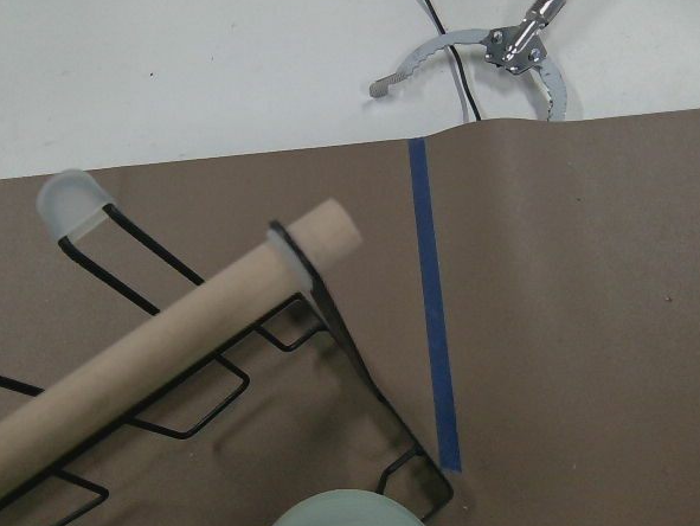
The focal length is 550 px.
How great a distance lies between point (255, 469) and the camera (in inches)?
10.85

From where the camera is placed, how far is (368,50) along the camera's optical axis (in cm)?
51.5

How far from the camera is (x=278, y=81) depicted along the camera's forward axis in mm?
513

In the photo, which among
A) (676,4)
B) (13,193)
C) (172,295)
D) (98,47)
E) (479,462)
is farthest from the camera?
(98,47)

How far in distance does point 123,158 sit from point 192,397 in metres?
0.29

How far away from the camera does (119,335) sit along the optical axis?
1.027ft

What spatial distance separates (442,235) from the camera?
0.32 m

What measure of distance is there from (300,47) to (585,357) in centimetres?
38.8

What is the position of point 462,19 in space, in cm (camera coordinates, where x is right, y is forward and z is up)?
(10.4, 51.5, 22.5)

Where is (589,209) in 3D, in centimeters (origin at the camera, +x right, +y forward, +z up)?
(13.4, 31.3, 3.0)

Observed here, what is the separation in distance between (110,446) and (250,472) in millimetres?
78

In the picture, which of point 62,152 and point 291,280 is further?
point 62,152

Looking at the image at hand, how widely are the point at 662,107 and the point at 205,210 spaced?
0.38 metres

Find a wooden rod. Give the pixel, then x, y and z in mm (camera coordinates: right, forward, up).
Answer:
(161, 355), at (-39, 114, -20)

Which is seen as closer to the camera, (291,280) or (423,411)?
(291,280)

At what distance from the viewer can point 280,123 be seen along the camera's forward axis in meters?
0.49

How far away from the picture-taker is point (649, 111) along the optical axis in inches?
17.99

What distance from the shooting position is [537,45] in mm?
468
